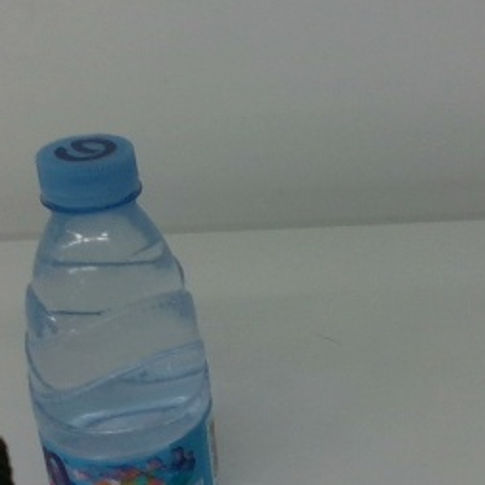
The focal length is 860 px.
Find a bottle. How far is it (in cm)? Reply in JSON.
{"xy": [121, 405], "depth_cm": 29.2}
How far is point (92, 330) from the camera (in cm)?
28.6
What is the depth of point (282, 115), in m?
0.611
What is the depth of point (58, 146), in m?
0.292
